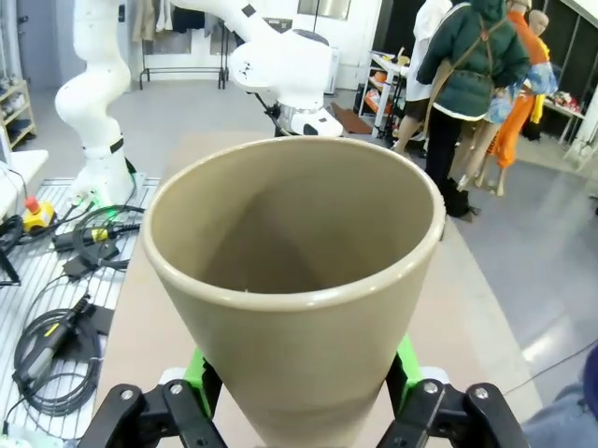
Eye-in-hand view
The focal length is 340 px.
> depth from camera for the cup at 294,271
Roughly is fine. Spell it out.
Fifteen centimetres
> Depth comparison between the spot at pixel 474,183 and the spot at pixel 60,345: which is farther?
The spot at pixel 474,183
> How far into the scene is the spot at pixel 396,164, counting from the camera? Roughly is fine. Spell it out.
Eleven centimetres
